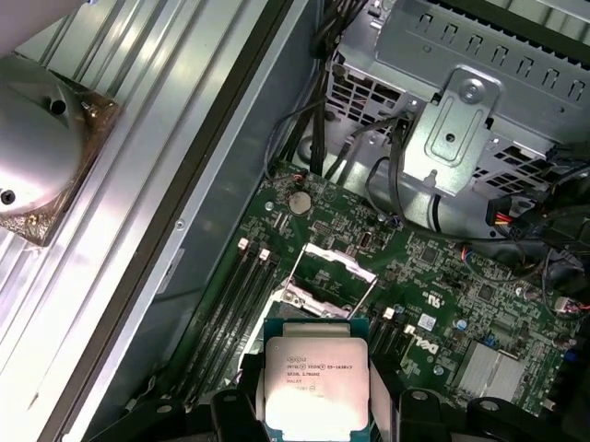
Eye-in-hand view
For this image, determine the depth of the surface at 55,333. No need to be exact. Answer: 35 cm from the camera.
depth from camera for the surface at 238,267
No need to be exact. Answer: It's about 32 cm away.
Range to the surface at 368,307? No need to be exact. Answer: Close to 32 cm.
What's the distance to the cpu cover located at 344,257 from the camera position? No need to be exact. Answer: The camera is 27 cm from the cpu cover located at 344,257.
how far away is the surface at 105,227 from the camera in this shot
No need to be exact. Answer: Its depth is about 36 cm.
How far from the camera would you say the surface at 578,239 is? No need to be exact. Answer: Roughly 25 cm from the viewpoint.
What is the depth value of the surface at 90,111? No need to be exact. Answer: That's 35 cm.
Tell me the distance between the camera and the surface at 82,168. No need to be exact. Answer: 35 cm from the camera.
